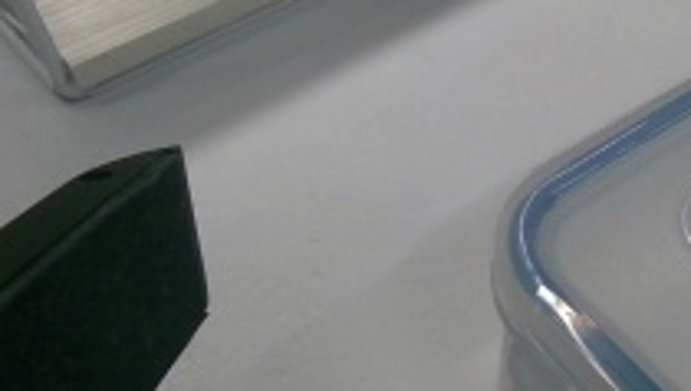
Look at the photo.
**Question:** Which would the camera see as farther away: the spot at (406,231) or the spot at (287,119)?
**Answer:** The spot at (287,119)

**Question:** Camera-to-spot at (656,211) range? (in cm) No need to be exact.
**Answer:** 20cm

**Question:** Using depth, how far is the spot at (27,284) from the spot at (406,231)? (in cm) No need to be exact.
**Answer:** 14cm

